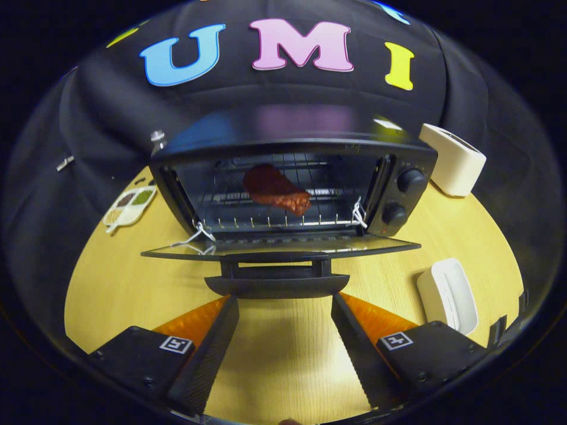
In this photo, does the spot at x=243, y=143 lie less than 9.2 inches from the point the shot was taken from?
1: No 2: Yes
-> 2
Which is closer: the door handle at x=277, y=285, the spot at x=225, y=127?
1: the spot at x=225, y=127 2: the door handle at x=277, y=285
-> 2
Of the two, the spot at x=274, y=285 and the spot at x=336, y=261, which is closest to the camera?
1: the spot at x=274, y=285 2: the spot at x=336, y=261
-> 1
